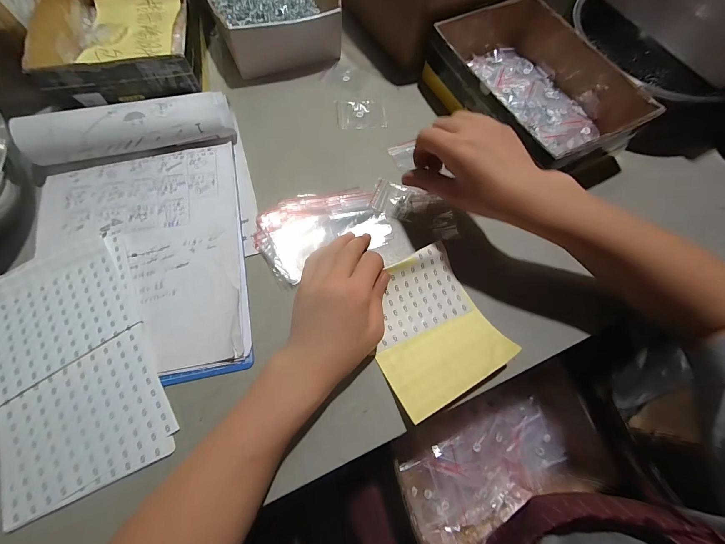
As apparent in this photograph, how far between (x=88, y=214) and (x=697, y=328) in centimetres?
63.5

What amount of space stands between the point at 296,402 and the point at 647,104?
52.1 cm

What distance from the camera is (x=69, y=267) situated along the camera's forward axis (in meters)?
0.314

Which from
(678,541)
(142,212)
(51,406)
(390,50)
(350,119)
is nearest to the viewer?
(678,541)

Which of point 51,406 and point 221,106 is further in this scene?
point 221,106

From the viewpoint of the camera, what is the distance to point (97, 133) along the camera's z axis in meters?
0.336

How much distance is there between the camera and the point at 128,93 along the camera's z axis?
14.57 inches

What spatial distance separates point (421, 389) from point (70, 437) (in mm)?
307

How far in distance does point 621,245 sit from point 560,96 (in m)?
0.279

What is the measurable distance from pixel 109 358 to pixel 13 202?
0.214m

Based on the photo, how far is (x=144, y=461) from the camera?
26.5 centimetres

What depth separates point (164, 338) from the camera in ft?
0.984

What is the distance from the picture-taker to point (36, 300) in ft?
0.982

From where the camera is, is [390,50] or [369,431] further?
[390,50]

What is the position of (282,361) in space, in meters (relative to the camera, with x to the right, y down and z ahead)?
(-0.066, 0.074, 0.257)

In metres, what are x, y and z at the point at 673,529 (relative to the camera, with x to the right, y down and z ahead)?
(0.201, 0.167, 0.200)

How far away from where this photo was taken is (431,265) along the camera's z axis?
1.114 ft

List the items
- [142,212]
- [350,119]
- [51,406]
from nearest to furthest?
[51,406] < [142,212] < [350,119]

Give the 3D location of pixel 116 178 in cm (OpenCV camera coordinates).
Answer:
(-28.4, -10.8, 35.6)

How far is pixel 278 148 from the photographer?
0.403 meters

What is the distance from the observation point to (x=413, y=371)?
30.2 cm

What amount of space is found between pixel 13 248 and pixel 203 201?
0.197 m

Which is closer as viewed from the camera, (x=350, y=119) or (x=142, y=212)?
(x=142, y=212)
